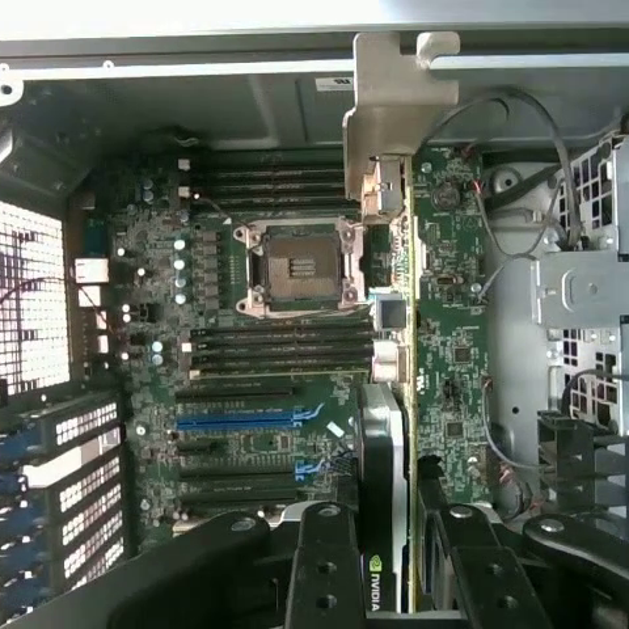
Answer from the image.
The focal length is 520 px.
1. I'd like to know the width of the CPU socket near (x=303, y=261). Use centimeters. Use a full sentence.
The physical width of the CPU socket near (x=303, y=261) comes out to 8.6 centimeters.
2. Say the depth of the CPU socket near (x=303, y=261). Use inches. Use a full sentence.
The CPU socket near (x=303, y=261) is at a depth of 15.7 inches.
